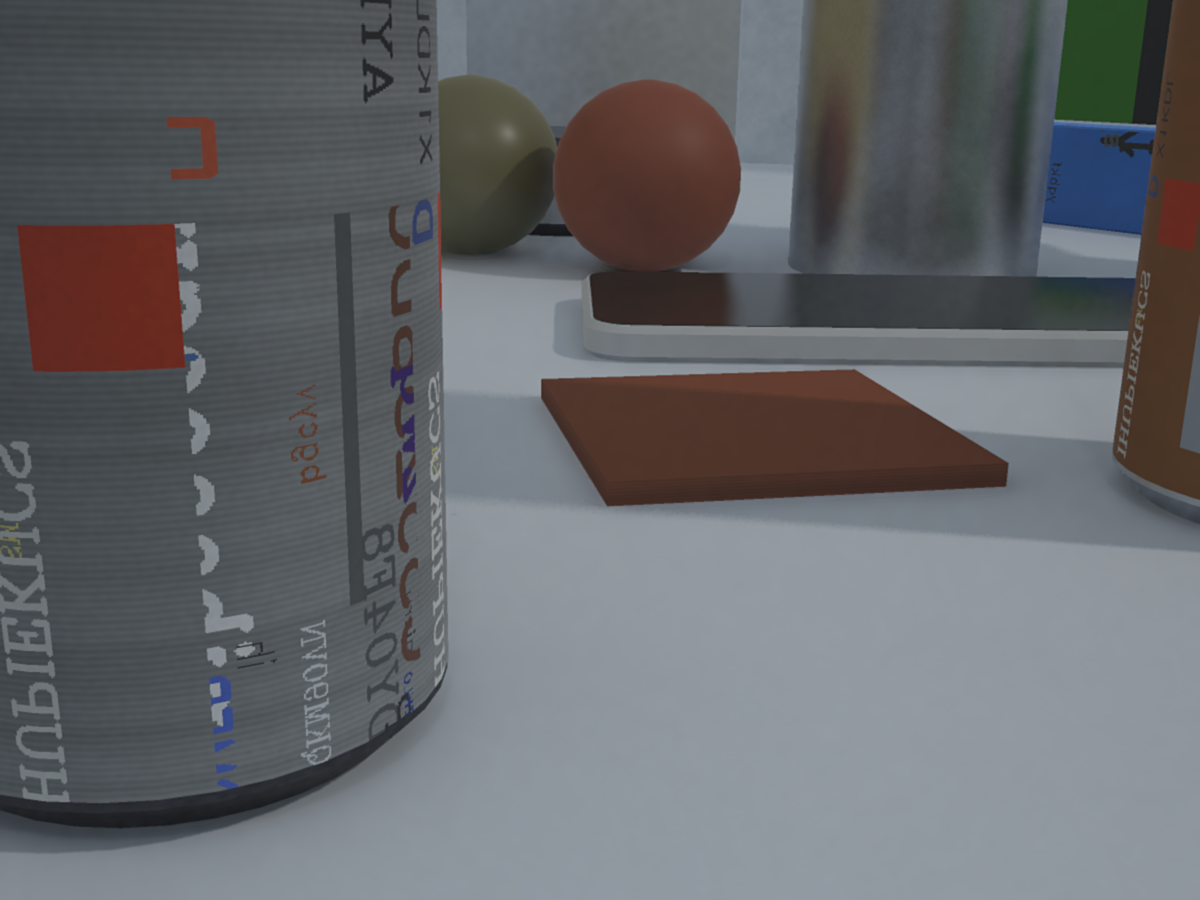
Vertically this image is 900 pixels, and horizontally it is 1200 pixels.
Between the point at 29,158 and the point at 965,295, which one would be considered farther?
the point at 965,295

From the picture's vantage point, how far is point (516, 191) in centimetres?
40.6

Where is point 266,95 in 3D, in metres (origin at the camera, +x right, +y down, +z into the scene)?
(-0.025, -0.026, 0.097)

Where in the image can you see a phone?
[856,319]

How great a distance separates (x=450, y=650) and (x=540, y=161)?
285 mm

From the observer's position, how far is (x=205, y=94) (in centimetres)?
9.4

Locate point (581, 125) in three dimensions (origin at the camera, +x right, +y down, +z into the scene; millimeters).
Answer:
(-5, -94, 380)

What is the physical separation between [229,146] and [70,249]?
0.014 metres

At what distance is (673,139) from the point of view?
1.215 ft

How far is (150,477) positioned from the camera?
0.100 meters

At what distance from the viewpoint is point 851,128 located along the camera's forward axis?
0.381 m

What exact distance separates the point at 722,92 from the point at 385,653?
1779mm

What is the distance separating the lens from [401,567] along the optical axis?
11.8cm

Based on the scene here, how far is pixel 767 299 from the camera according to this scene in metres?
0.316

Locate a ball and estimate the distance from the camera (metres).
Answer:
(491,164), 0.399 metres

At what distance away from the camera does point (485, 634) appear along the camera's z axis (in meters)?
0.151

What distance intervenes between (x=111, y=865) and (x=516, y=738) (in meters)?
0.039

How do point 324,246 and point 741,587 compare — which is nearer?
point 324,246

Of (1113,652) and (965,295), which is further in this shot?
(965,295)
